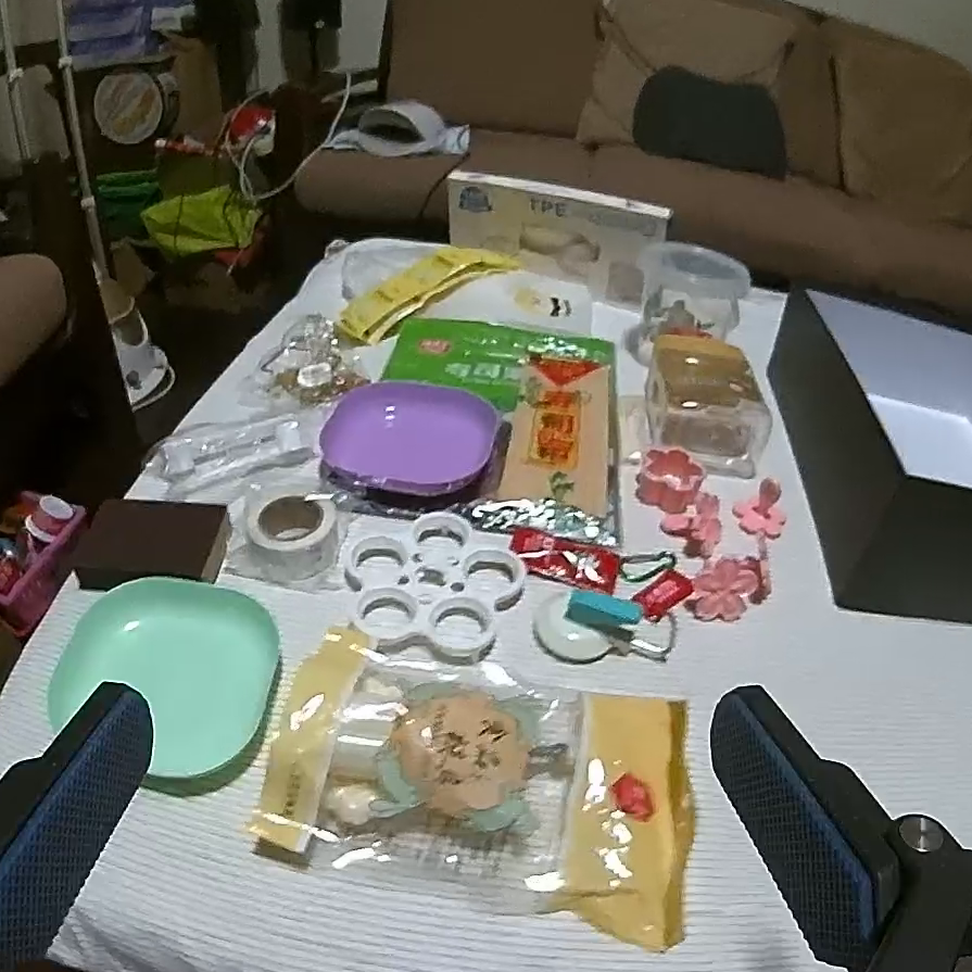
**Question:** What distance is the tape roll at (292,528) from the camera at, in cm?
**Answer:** Maybe 45.1 centimeters.

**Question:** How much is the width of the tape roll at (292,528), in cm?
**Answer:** Best guess: 5.9 centimeters.

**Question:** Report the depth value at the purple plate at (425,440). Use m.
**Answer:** It's 0.526 meters away.

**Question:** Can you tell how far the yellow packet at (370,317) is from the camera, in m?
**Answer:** The depth is 0.673 meters.

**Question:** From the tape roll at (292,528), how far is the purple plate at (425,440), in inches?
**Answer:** Around 5.3 inches, point to point.

